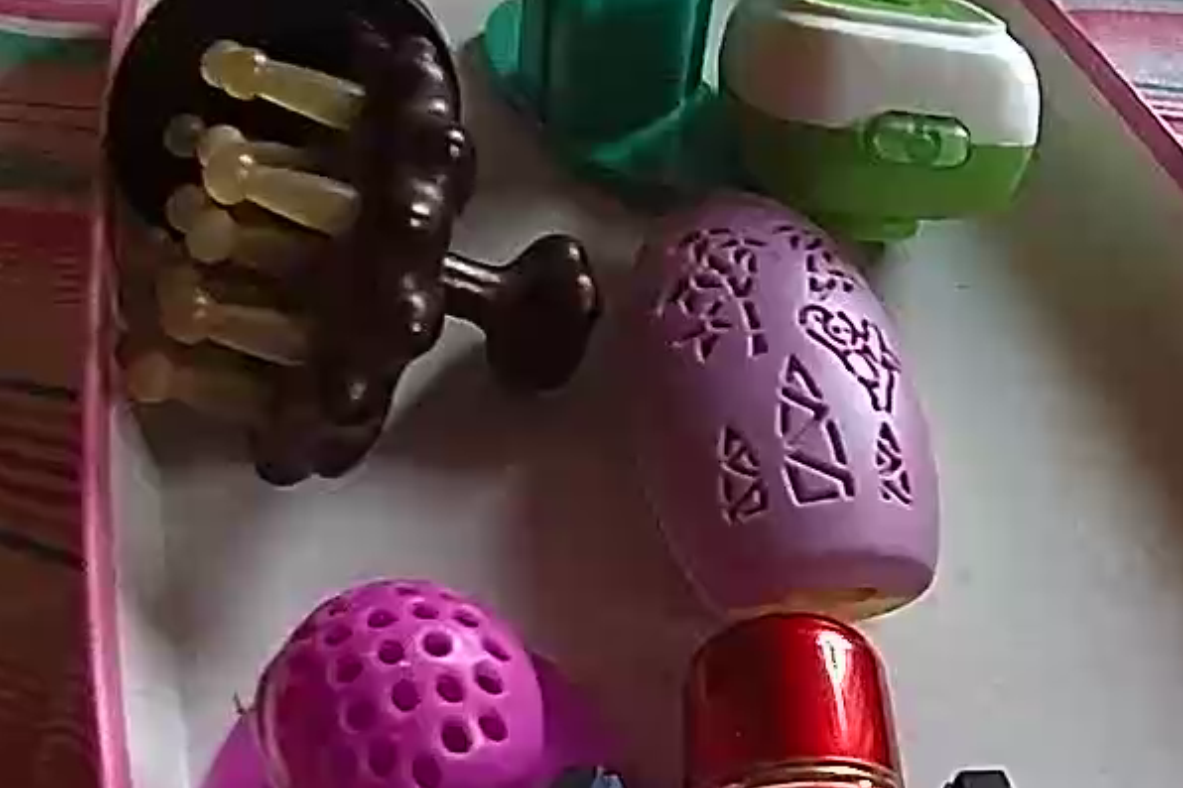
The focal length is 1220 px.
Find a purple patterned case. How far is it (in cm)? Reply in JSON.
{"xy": [794, 427], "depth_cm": 16.1}
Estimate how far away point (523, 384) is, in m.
0.186
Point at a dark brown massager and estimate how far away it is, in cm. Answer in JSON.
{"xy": [298, 229], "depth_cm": 14.2}
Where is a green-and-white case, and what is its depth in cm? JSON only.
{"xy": [884, 100], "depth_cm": 18.4}
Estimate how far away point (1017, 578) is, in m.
0.186
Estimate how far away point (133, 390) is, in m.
0.146
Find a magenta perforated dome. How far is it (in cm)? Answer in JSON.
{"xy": [388, 785], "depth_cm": 11.1}
